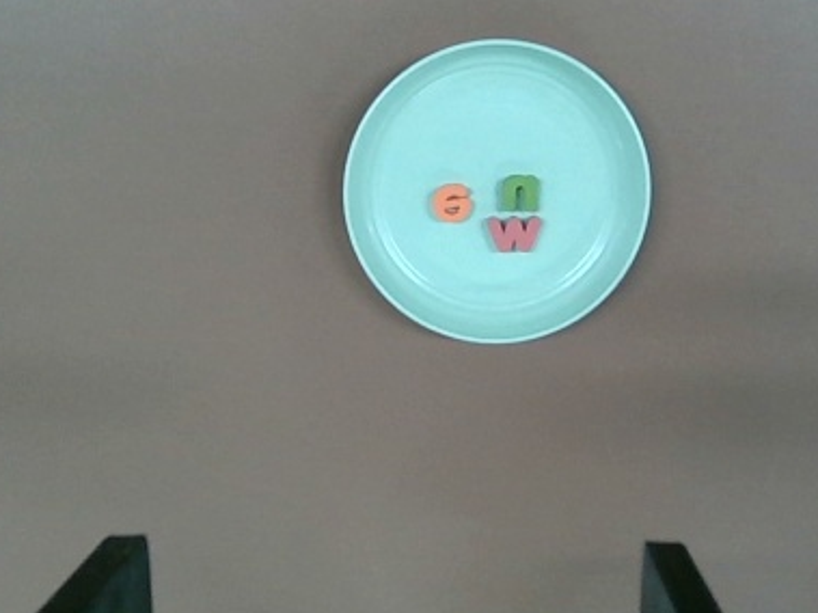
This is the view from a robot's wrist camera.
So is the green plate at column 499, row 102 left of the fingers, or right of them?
right
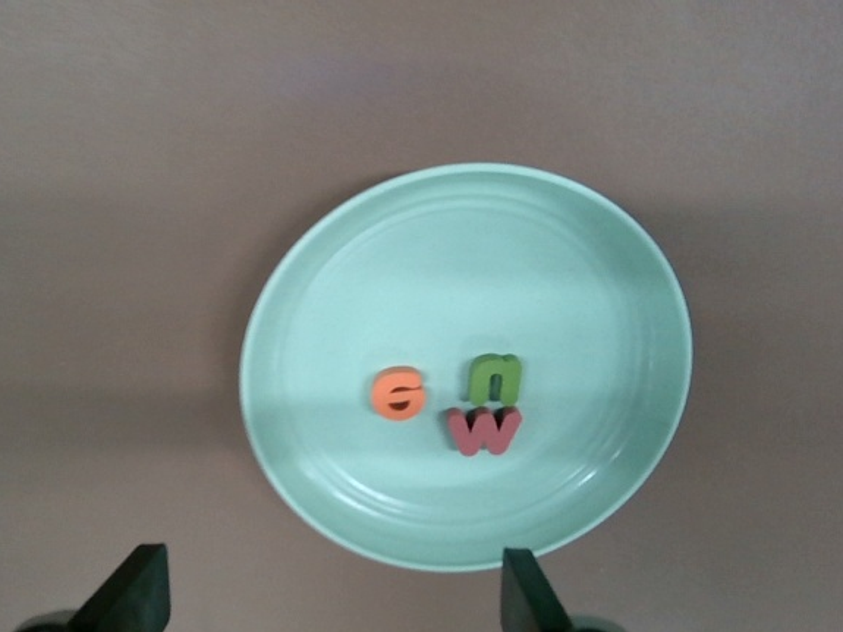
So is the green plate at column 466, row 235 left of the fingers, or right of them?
right
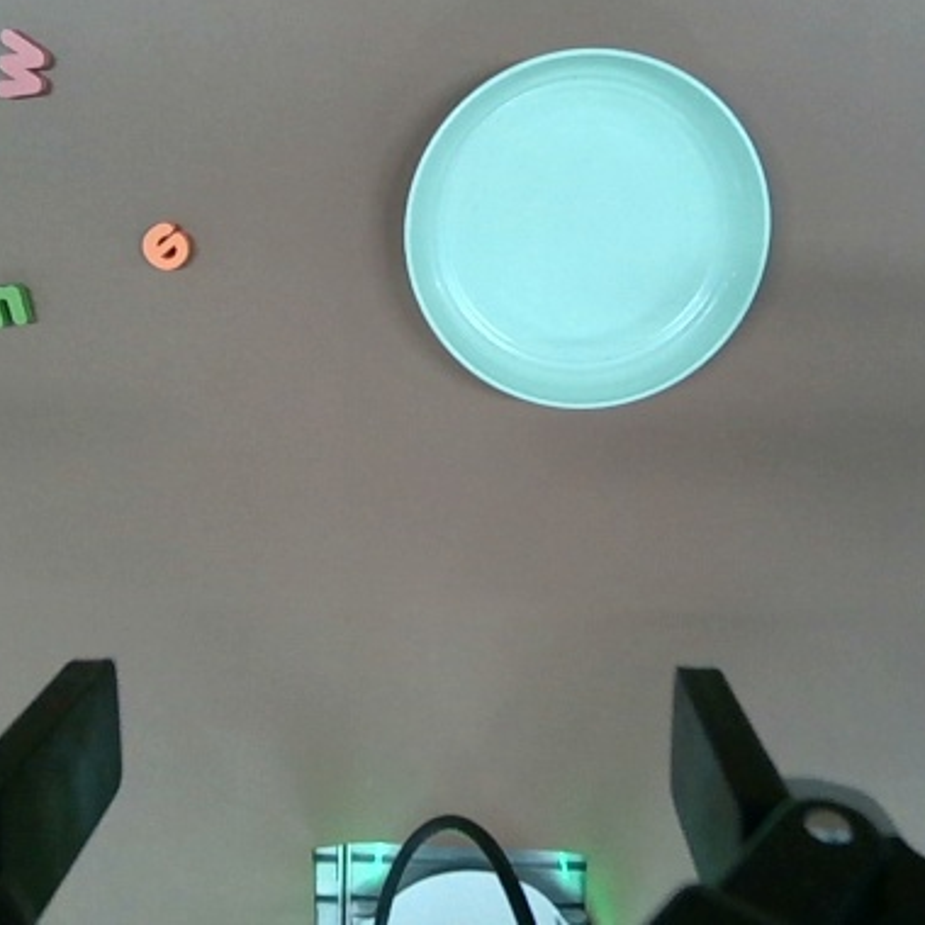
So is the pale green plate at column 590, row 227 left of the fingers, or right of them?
right
